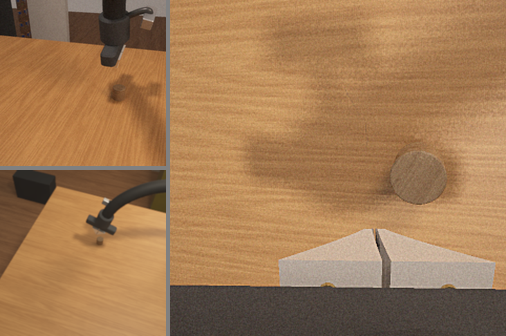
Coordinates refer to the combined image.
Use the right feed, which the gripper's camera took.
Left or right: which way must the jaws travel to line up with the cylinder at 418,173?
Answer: Right.
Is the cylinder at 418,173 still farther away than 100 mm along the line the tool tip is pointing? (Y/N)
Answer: N.
